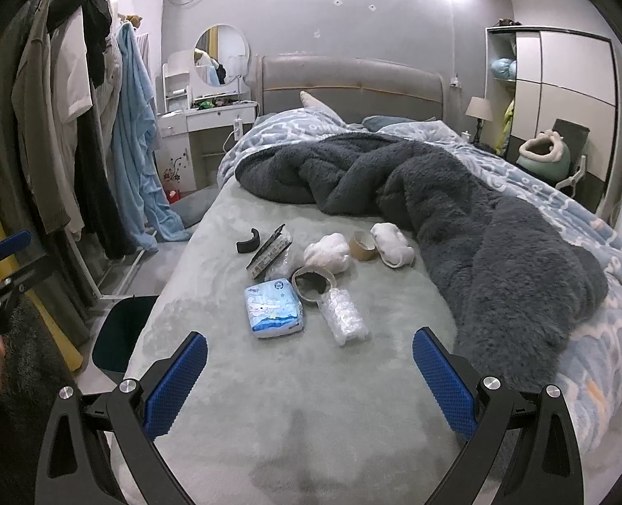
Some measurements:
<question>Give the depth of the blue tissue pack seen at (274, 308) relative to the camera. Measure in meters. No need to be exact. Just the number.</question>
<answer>0.27</answer>
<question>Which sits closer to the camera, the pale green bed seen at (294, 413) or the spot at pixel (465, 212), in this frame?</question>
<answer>pale green bed seen at (294, 413)</answer>
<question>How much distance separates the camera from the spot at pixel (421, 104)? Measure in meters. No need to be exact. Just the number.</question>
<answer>1.65</answer>
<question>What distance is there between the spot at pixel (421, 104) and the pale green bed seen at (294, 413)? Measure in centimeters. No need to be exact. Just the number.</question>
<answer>218</answer>
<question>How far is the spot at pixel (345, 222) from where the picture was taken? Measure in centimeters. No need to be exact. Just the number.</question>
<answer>48</answer>
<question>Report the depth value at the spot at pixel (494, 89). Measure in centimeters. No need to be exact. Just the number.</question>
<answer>165</answer>
